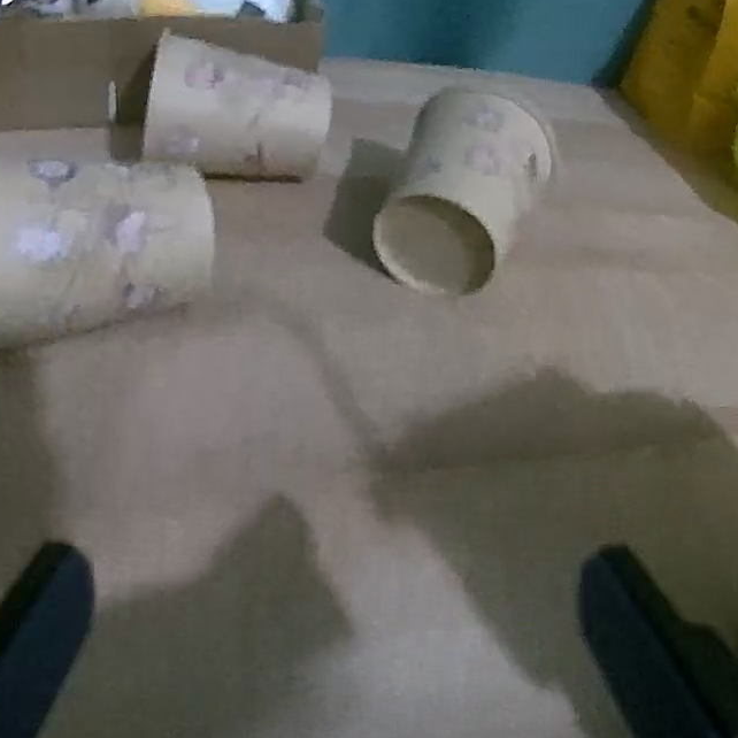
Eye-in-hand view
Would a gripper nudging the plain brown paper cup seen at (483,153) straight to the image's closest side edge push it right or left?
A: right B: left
A

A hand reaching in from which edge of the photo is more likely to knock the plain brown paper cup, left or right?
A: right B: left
A

